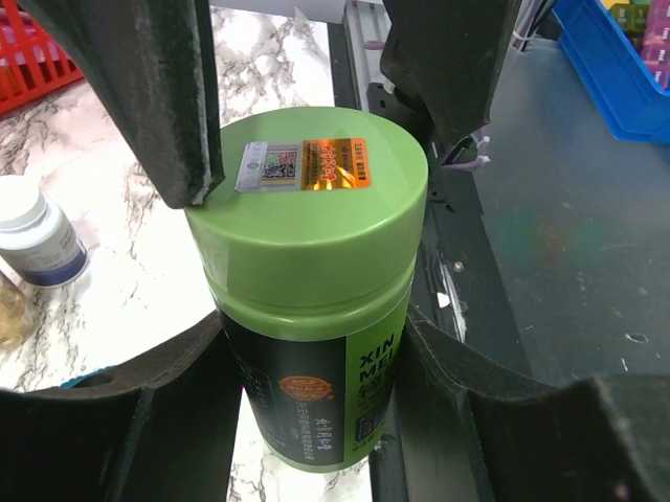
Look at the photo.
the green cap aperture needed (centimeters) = 4.1
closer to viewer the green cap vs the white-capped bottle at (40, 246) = green cap
